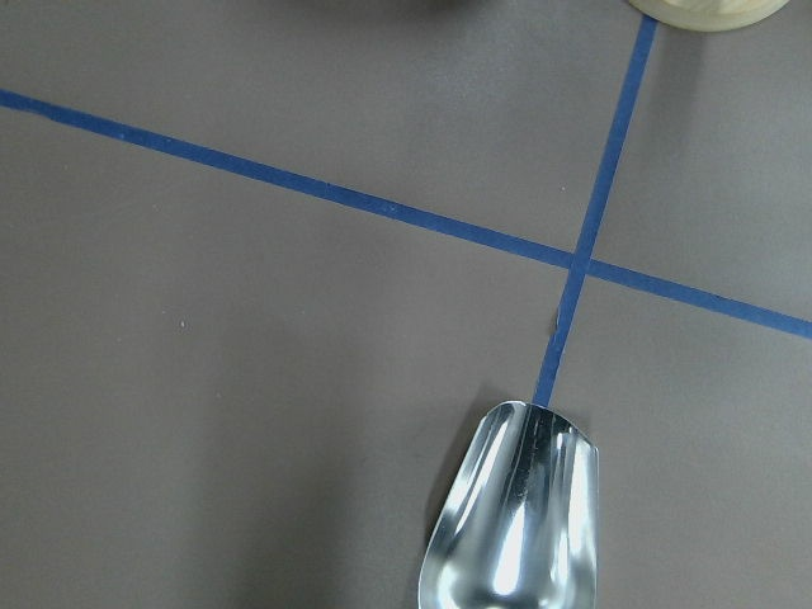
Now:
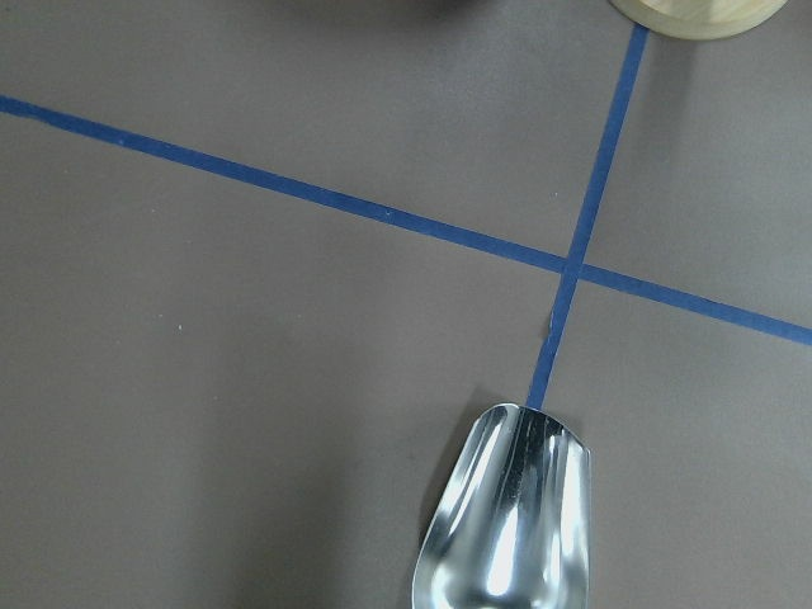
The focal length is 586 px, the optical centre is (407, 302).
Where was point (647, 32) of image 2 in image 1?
[656, 23]
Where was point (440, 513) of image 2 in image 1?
[447, 511]
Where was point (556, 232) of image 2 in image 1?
[563, 227]
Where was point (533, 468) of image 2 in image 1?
[540, 466]
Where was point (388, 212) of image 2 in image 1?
[393, 207]
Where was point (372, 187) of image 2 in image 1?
[376, 181]
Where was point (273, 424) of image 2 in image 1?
[277, 422]
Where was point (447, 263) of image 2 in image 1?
[452, 258]
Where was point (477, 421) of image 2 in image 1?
[484, 419]
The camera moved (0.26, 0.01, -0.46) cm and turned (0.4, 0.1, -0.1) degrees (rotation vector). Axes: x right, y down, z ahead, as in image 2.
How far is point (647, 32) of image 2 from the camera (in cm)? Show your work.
In image 1: (656, 23)
Lens distortion: small
Corrected for the turn = (656, 23) rotated by (-0.4, -0.1, 0.1) degrees = (654, 29)
Disparity in x = 654 - 647 = 7 px, too small to triangulate
Depth ≈ 36.4 cm
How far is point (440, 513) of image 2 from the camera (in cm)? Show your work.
In image 1: (447, 511)
Lens distortion: small
Corrected for the turn = (447, 511) rotated by (-0.4, -0.1, 0.1) degrees = (446, 516)
Disparity in x = 446 - 440 = 6 px, too small to triangulate
Depth ≈ 33.5 cm
